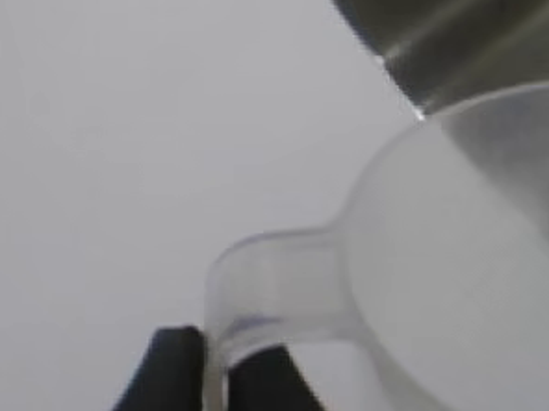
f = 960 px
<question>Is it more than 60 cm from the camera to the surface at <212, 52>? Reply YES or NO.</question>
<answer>NO</answer>
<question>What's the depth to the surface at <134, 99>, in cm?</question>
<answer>I'd estimate 42.9 cm.</answer>
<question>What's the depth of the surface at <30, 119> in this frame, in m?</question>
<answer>0.408 m.</answer>
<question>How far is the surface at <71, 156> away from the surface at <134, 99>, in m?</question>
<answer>It comes to 0.041 m.</answer>
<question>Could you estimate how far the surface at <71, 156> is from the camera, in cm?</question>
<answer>The surface at <71, 156> sits about 40.9 cm away.</answer>
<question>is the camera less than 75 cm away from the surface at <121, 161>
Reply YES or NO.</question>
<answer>YES</answer>
